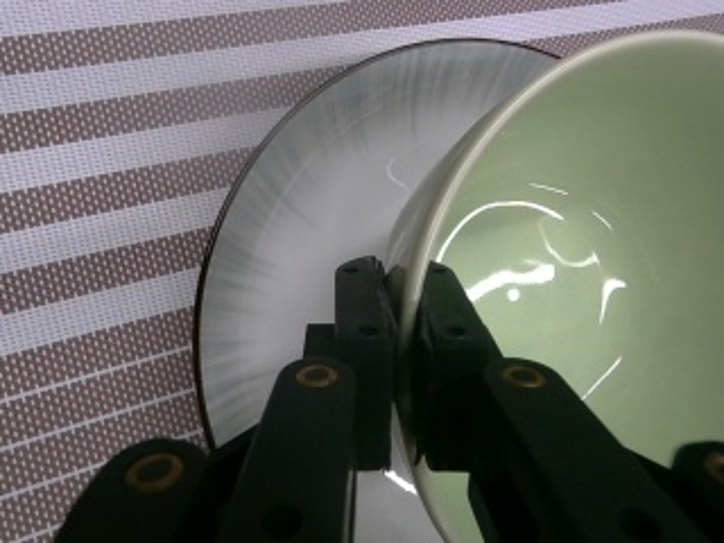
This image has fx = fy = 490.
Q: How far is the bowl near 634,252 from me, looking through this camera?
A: Estimated at 18.1 cm.
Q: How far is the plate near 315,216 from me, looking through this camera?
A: Estimated at 17.5 cm.
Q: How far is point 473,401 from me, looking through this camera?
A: Estimated at 7.7 cm.
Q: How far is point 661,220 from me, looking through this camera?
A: Estimated at 17.5 cm.
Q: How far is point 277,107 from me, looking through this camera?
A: Estimated at 17.7 cm.
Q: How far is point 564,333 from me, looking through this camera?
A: Estimated at 18.3 cm.
